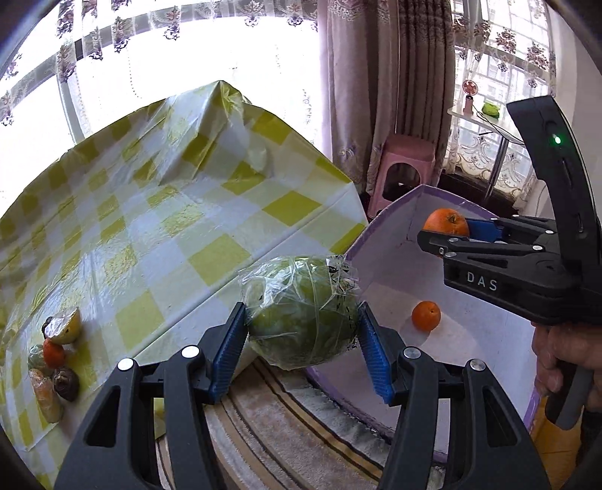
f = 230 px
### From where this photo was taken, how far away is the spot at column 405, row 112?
about 1.198 m

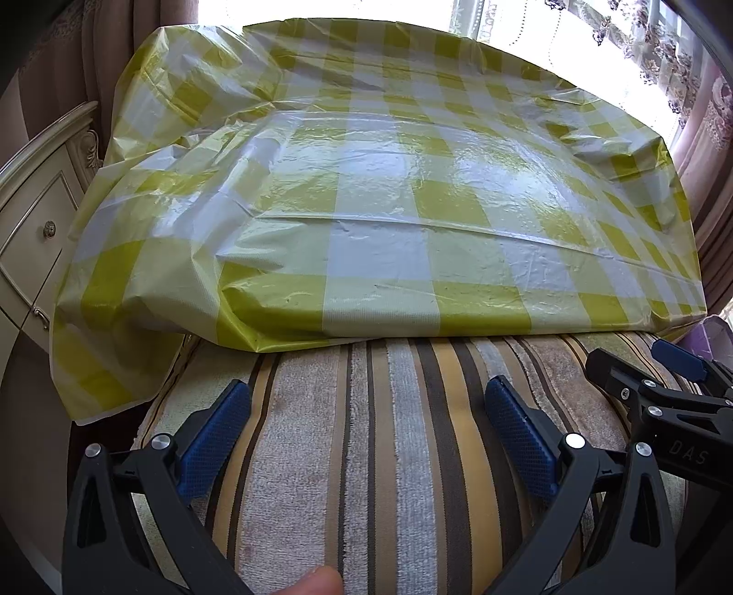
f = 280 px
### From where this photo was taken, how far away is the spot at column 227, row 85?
about 0.285 m

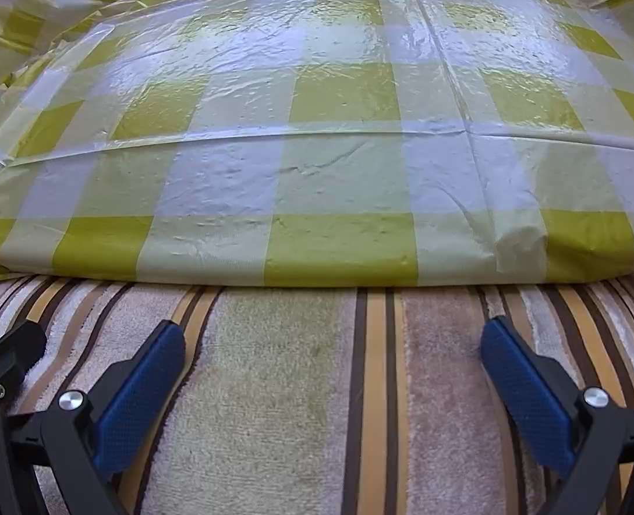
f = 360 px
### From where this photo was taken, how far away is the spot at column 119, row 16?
about 0.303 m

